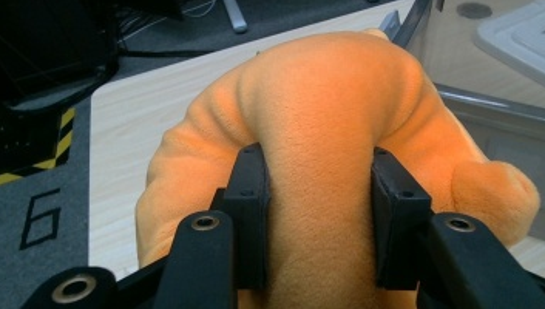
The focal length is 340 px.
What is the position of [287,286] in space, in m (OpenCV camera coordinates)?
(0.004, 0.032, 0.080)

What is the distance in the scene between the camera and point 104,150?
0.381 m

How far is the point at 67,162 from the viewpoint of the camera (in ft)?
4.057

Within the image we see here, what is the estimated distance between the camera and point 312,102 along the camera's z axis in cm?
9.5

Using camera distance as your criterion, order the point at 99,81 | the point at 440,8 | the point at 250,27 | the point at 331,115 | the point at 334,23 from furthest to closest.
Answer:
1. the point at 250,27
2. the point at 99,81
3. the point at 334,23
4. the point at 440,8
5. the point at 331,115

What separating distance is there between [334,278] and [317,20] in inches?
73.76

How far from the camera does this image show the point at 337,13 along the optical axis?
180.9cm

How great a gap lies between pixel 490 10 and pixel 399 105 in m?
0.240

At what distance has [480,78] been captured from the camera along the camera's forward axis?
0.379 m

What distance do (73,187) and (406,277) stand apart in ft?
4.242

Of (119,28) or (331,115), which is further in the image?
(119,28)

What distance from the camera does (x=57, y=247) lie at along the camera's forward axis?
1012 mm

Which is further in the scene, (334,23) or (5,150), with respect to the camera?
(5,150)

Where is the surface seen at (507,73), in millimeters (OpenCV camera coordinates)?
(276, -95, 381)

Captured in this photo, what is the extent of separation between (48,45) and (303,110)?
1.666 meters

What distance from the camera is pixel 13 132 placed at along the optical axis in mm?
1303

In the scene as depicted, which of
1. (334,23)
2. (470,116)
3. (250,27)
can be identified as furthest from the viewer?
(250,27)

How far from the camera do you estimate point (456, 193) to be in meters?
0.108

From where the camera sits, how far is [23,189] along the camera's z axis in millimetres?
1179

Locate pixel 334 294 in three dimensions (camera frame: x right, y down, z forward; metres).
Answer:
(0.015, 0.033, 0.078)

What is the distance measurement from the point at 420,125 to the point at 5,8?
1614 millimetres

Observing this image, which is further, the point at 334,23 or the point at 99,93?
the point at 334,23

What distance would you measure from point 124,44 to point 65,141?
0.743 meters
